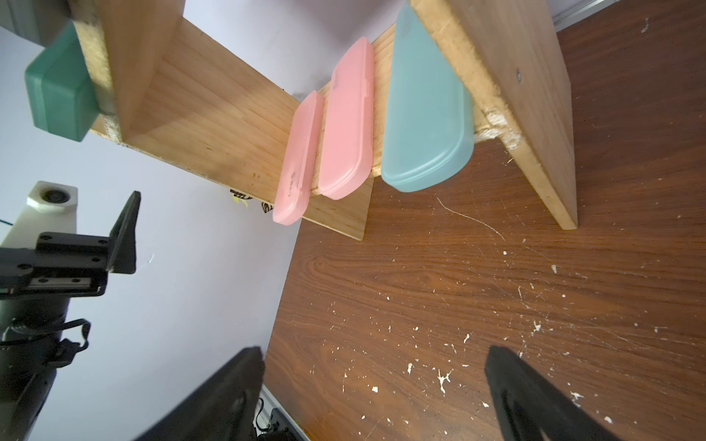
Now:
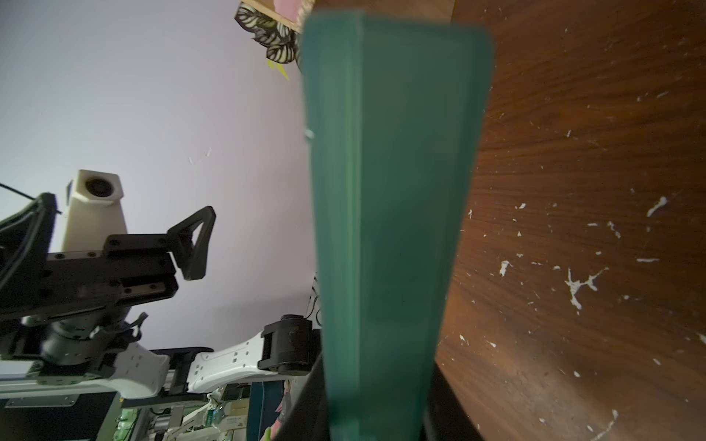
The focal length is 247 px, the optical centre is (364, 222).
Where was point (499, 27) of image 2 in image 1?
[399, 212]
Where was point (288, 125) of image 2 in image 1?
[238, 230]
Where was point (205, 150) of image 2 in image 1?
[150, 254]
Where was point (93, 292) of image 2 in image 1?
moved
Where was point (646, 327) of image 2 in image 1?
[468, 401]
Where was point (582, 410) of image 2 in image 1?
out of view
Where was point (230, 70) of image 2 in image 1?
[189, 185]
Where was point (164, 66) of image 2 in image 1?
[122, 180]
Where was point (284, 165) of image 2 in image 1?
[230, 264]
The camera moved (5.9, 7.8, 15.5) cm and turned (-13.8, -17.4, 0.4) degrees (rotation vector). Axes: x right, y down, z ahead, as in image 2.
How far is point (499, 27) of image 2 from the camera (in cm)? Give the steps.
Match in image 1: (399, 212)
Lens distortion: small, but non-square pixels can throw off triangulation
Estimated depth: about 28.7 cm
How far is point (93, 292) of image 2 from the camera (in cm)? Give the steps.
Match in image 1: it moved, so can't triangulate
Estimated depth: about 21.8 cm
